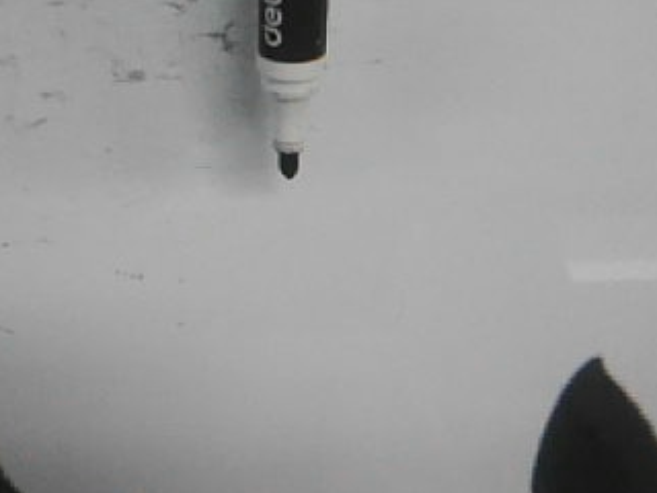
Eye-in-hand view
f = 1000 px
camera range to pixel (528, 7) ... 23.1 cm
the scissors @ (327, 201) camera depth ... not in the image
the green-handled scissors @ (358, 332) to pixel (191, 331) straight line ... not in frame
